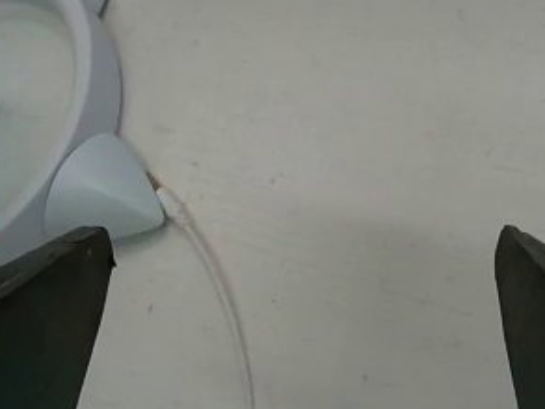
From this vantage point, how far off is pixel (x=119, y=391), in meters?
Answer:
0.30 m.
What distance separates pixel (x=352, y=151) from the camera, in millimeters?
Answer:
286 mm.
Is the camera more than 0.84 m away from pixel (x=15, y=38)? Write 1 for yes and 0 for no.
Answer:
0
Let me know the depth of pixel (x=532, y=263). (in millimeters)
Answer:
125 mm.
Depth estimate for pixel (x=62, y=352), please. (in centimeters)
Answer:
13 cm.
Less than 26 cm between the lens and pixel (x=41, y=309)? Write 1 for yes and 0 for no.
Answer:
1
